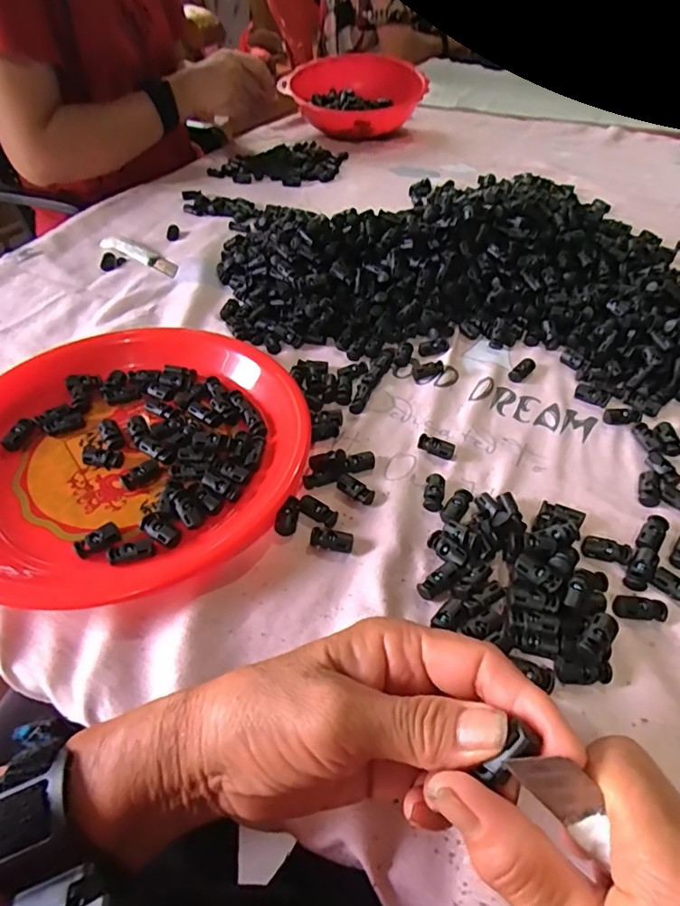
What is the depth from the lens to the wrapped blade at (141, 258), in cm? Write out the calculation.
Edge pixels: (101, 241), (178, 269)
Real span across the view ≈ 9.4 cm
Span in pixels = √((178 - 101)² + (269 - 241)²) = 82 px
Focal length ≈ 510 px
Depth = focal length · real span / span in pixels = 510 · 9.4 / 82 = 58.5 cm
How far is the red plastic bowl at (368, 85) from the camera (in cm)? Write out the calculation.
Edge pixels: (276, 86), (429, 86)
Real span across the view ≈ 27.5 cm
Span in pixels = 429 - 276 = 153 px
Depth = focal length · real span / span in pixels = 510 · 27.5 / 153 = 91.7 cm
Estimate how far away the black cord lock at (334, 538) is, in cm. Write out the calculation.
Edge pixels: (310, 536), (353, 544)
Real span across the view ≈ 2.8 cm
Span in pixels = √((353 - 310)² + (544 - 536)²) = 44 px
Depth = focal length · real span / span in pixels = 510 · 2.8 / 44 = 32.5 cm
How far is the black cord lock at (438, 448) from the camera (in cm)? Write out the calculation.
Edge pixels: (418, 440), (454, 454)
Real span across the view ≈ 2.9 cm
Span in pixels = √((454 - 418)² + (454 - 440)²) = 39 px
Depth = focal length · real span / span in pixels = 510 · 2.9 / 39 = 37.9 cm
